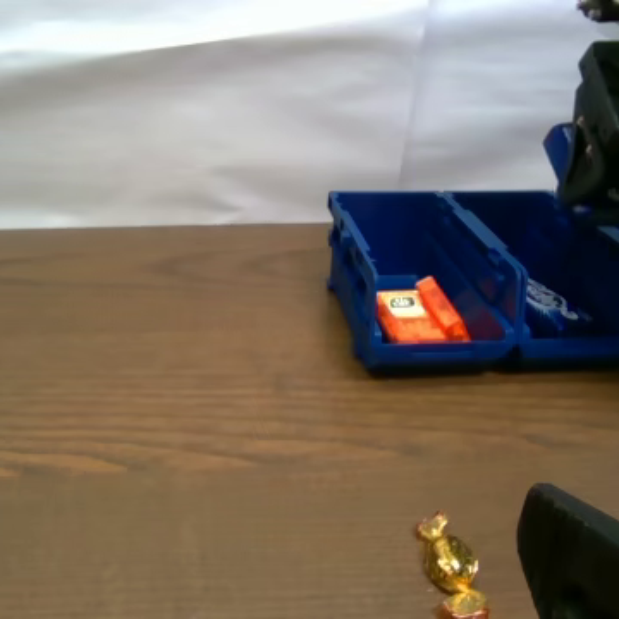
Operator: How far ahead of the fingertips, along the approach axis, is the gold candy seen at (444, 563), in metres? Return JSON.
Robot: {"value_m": 0.11}
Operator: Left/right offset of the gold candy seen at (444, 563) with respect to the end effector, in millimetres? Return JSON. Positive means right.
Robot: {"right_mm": 89}
